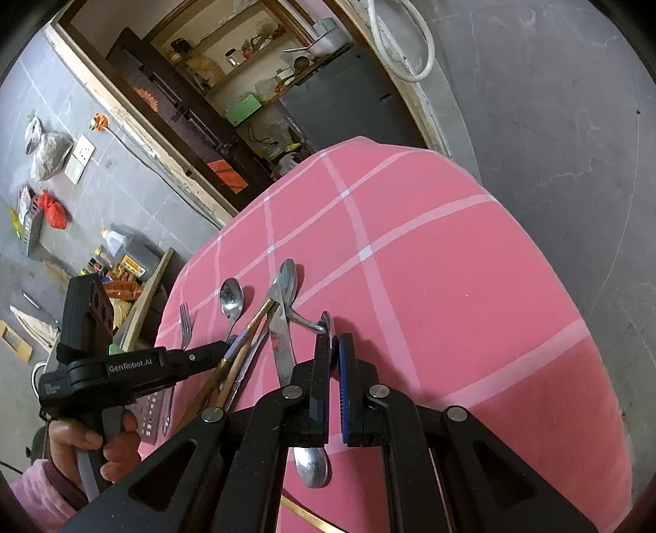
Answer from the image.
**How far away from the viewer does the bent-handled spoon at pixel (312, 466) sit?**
9.8 cm

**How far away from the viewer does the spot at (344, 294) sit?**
15.8 cm

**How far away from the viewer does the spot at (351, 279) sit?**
16.0 cm

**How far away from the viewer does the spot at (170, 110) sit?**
109.1 cm

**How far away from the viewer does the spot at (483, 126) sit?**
57.6 cm

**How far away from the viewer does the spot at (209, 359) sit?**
18.3 cm

